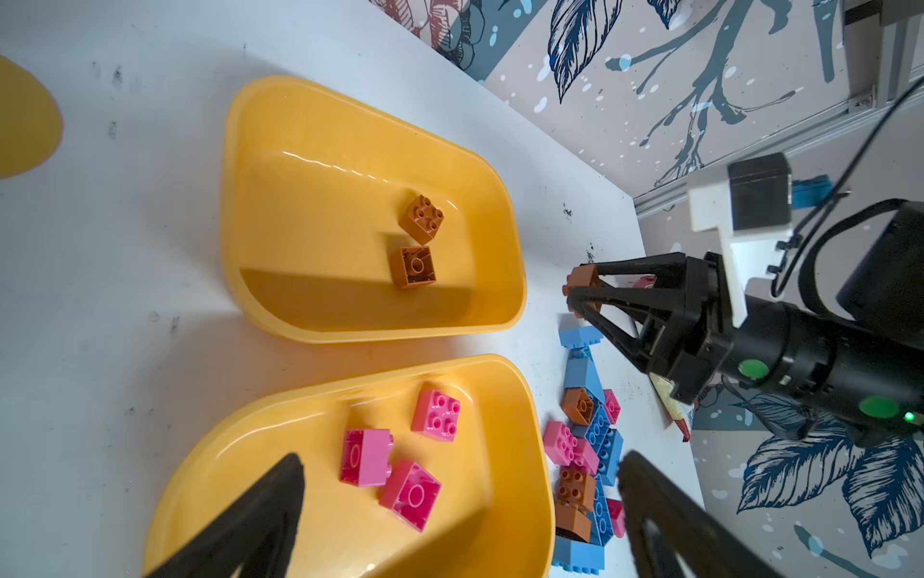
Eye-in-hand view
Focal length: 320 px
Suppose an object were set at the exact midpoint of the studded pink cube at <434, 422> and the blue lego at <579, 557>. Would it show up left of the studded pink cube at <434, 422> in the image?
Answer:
no
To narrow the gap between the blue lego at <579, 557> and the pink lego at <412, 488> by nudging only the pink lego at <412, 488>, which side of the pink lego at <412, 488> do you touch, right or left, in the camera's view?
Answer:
left
